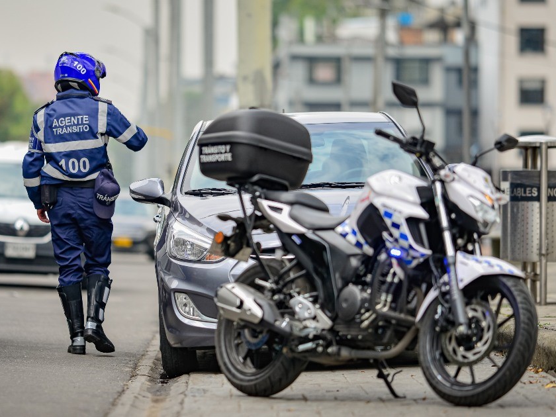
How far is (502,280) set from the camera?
609cm

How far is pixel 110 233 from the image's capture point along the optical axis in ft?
30.3

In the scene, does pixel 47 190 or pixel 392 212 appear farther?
pixel 47 190

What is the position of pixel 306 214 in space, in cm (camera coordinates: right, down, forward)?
(15, 3, 660)

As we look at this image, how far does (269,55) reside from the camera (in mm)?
18929

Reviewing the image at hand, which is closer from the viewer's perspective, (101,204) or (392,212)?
(392,212)

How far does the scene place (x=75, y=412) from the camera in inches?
252

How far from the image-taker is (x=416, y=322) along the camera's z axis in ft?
20.5

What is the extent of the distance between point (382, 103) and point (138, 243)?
11.8m

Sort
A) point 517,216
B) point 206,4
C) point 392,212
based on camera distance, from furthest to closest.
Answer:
point 206,4 > point 517,216 > point 392,212

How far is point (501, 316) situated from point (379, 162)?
2929 millimetres

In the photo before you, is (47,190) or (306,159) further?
(47,190)

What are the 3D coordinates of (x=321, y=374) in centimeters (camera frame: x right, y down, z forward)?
(27, 104, 808)

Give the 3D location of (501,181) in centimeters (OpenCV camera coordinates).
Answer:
(209, -25, 1218)

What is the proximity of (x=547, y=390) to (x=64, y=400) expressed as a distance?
2.59 m

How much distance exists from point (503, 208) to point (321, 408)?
5.86 m

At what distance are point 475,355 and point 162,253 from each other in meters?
2.72

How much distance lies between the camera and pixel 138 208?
34078 millimetres

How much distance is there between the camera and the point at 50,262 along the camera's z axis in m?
17.9

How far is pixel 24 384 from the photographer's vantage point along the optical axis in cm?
738

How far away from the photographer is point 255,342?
680 centimetres

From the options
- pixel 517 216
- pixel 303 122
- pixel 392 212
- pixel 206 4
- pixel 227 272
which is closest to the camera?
pixel 392 212

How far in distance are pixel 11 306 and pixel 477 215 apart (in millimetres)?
9602
